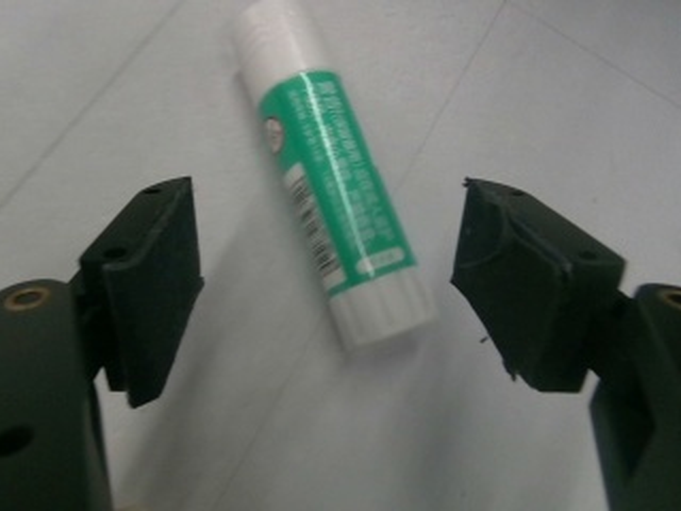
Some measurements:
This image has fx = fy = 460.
Tell me if point column 624, row 150 is beyond 33 cm from the camera.
Answer:
No
which is nearer, point column 516, row 265 or point column 41, row 316
Reply in plain English.
Answer:
From the camera's viewpoint, the closer of point column 516, row 265 and point column 41, row 316 is point column 41, row 316.
Tell me how far into the scene point column 656, row 226 sits, measured from the camera. Reply in plain English.
Answer:
The camera is separated from point column 656, row 226 by 16.7 cm.
does point column 584, row 288 exceed 5 cm in distance from the camera
Answer:
Yes
Can you tell how far point column 418, row 390 is from the camera? Reply in plain English.
Answer:
From the lens, point column 418, row 390 is about 13.2 cm away.
What is the distance between the camera and point column 654, row 305? Reply in plain English.
Answer:
Point column 654, row 305 has a depth from the camera of 7.4 cm.
